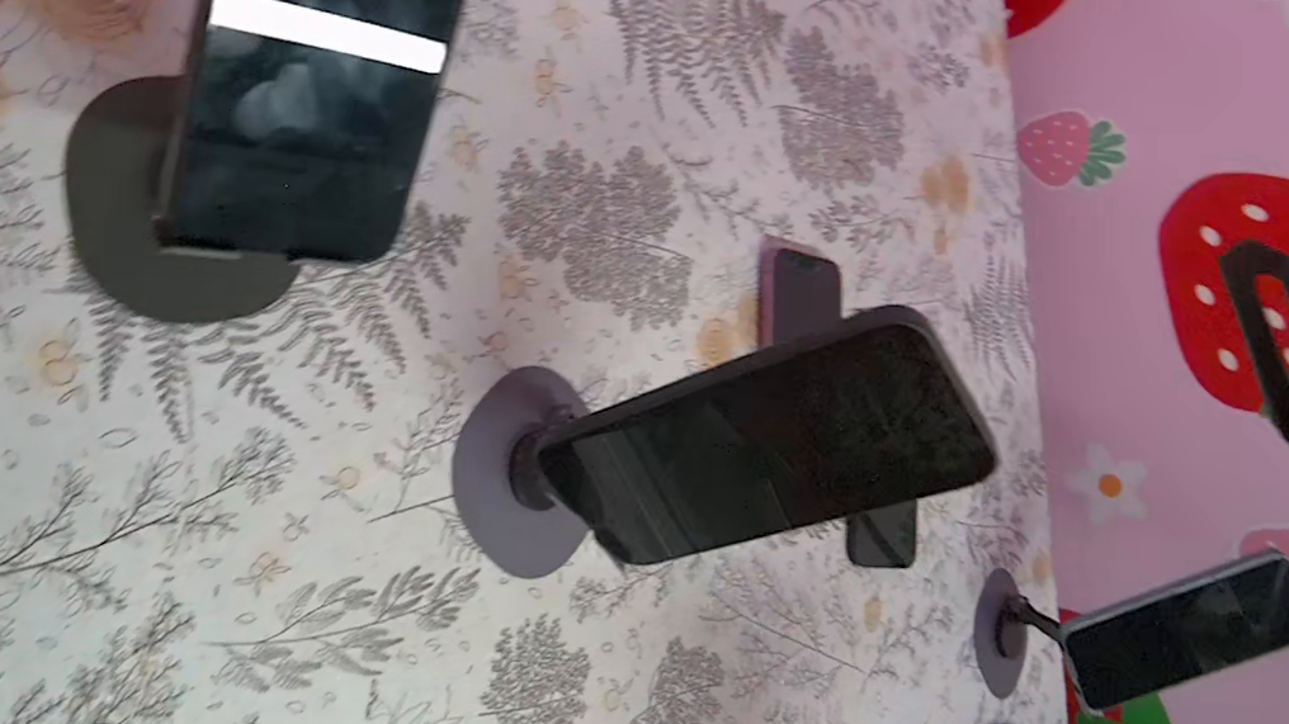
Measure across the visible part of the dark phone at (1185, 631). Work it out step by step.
Actual size: about 5.8 cm
Edge pixels: (1168, 584), (1201, 675)
Size in pixels = sqrt((1201 - 1168)^2 + (675 - 584)^2) = 97 px
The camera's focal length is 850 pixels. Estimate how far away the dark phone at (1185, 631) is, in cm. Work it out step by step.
Distance = focal length * actual size / size in pixels = 850 * 5.8 / 97 = 50.8 cm
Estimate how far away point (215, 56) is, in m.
0.217
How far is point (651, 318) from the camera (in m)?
0.426
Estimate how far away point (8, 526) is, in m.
0.254
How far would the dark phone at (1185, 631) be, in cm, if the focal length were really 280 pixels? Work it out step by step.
Distance = focal length * actual size / size in pixels = 280 * 5.8 / 97 = 16.7 cm
